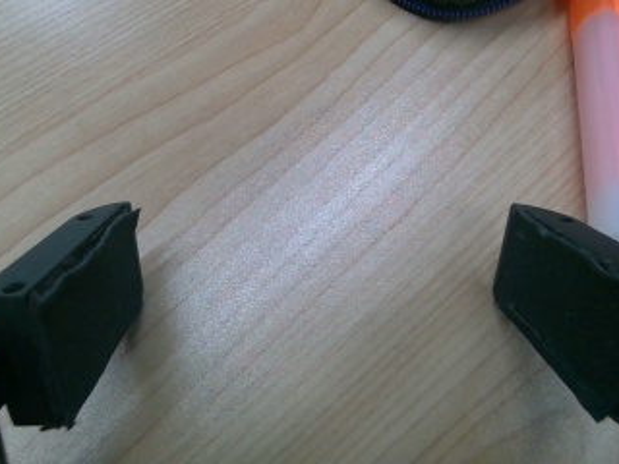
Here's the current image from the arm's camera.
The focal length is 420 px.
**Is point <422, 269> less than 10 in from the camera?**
yes

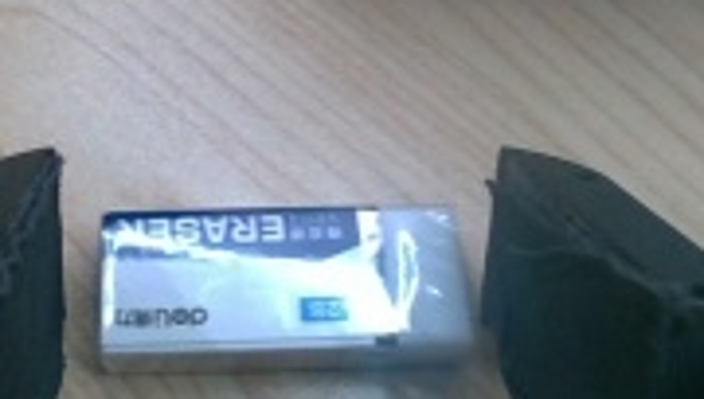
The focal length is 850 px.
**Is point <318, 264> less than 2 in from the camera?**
no

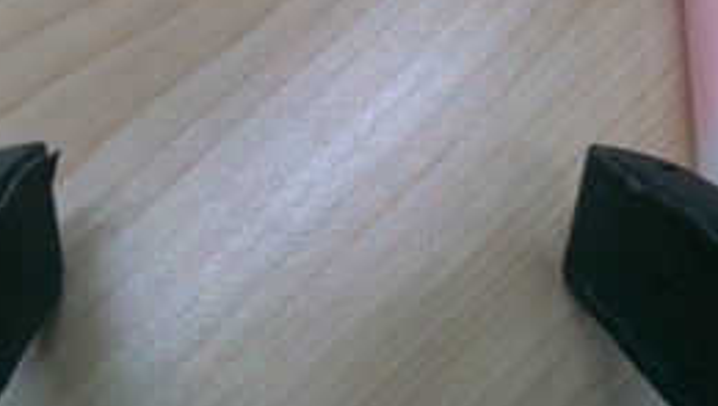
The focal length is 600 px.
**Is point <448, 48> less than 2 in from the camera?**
no

